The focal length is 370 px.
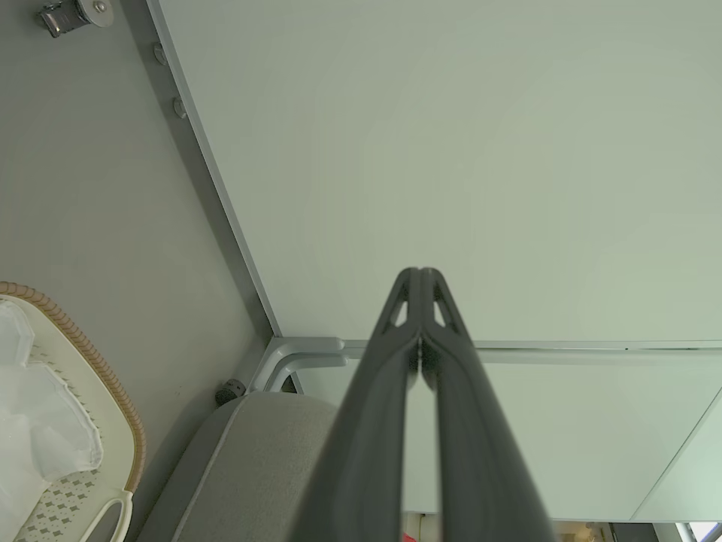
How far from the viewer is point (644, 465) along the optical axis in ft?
3.060

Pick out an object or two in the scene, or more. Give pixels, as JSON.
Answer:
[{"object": "basket", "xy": [88, 354]}]

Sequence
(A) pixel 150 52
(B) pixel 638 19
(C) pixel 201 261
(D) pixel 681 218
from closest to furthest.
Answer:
(B) pixel 638 19 < (D) pixel 681 218 < (A) pixel 150 52 < (C) pixel 201 261

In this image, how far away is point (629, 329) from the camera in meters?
0.727

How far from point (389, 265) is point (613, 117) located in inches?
18.91

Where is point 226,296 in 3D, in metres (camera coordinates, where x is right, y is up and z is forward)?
(-0.319, -0.063, 0.917)

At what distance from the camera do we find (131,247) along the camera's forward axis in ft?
2.197

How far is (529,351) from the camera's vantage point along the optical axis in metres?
0.822

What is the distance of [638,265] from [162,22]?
3.135 feet

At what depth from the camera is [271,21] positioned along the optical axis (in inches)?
23.93

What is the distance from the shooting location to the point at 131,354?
642 mm

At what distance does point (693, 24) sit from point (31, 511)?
3.450 feet

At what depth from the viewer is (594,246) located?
26.00 inches

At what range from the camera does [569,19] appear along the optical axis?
50.1cm

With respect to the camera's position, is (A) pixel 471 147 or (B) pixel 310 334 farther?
(B) pixel 310 334

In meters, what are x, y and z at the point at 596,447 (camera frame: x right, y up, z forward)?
(0.667, -0.503, 0.927)

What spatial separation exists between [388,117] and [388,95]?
36 millimetres
